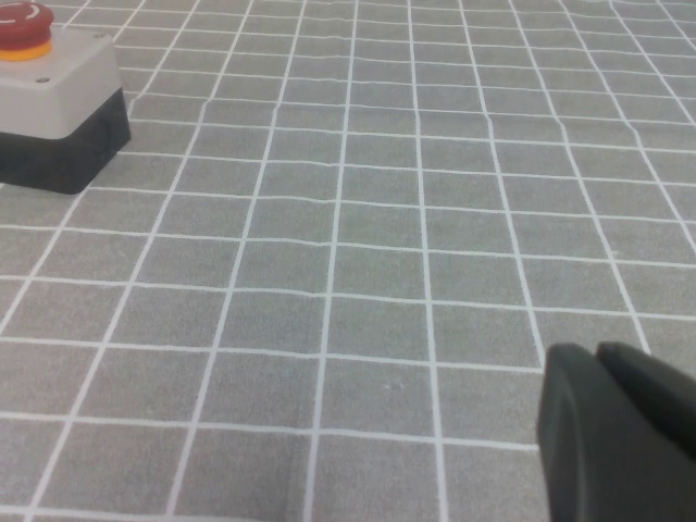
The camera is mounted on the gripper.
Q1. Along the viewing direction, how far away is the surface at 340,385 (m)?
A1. 0.274

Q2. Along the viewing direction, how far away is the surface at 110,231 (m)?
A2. 0.347

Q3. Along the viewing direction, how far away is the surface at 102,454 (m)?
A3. 0.247

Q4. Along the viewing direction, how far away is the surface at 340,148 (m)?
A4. 0.417

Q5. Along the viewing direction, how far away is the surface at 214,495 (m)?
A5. 0.236

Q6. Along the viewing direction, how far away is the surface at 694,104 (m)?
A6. 0.473

